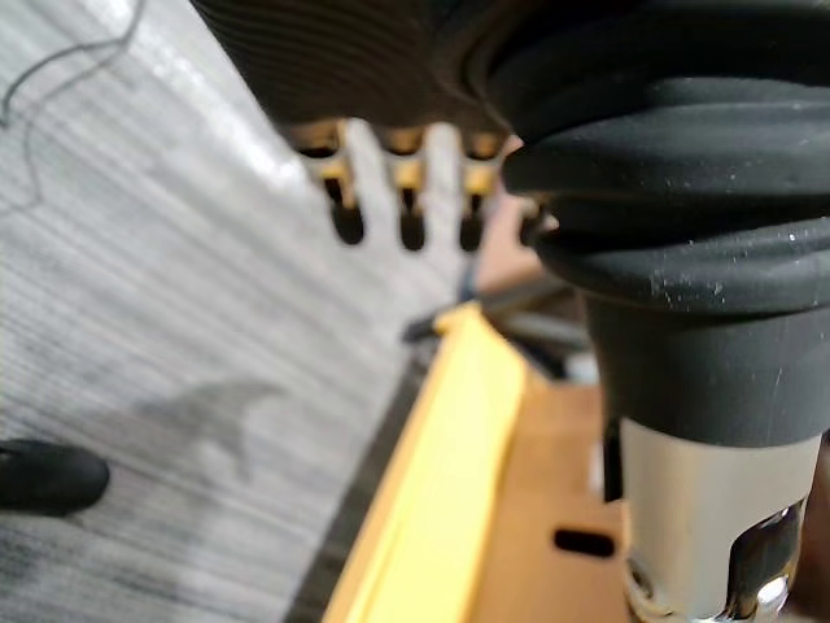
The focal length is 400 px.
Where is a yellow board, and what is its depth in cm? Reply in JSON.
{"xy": [410, 571], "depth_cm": 47.0}
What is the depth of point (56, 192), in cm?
49.1
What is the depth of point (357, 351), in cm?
72.7
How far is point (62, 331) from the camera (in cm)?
47.0
